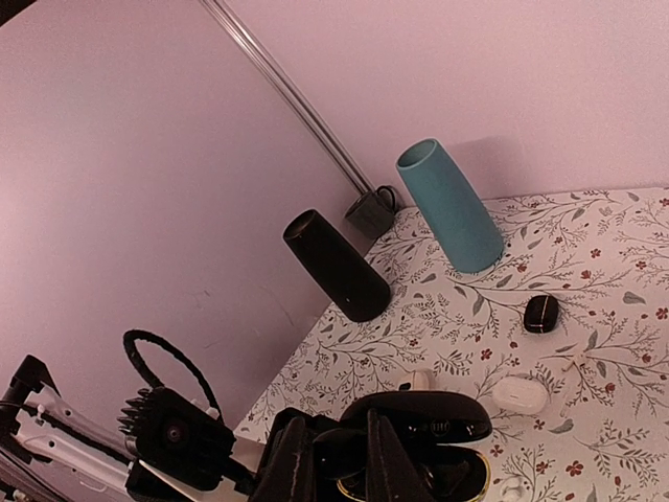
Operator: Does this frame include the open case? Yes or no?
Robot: Yes.
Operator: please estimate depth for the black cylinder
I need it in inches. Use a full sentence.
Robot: The image puts the black cylinder at a depth of 22.9in.
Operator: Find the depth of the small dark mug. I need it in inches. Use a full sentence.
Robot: The distance from the camera to the small dark mug is 32.5in.
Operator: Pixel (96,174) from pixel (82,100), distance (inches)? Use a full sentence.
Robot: Pixel (82,100) lies at a distance from pixel (96,174) of about 5.9in.
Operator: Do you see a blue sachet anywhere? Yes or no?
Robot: No.
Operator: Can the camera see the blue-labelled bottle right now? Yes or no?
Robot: No.
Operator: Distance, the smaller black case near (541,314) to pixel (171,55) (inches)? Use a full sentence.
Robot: The segment joining the smaller black case near (541,314) and pixel (171,55) has a length of 31.5in.
